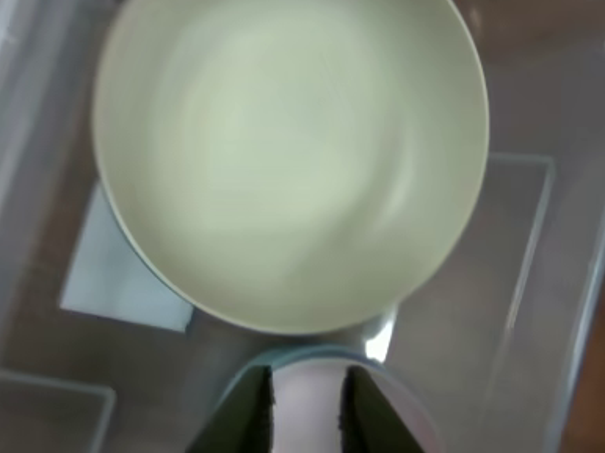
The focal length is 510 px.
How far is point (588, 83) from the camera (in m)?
0.275
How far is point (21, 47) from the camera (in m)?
0.168
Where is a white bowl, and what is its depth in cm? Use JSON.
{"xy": [290, 97], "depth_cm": 29.1}
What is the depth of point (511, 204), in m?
0.303
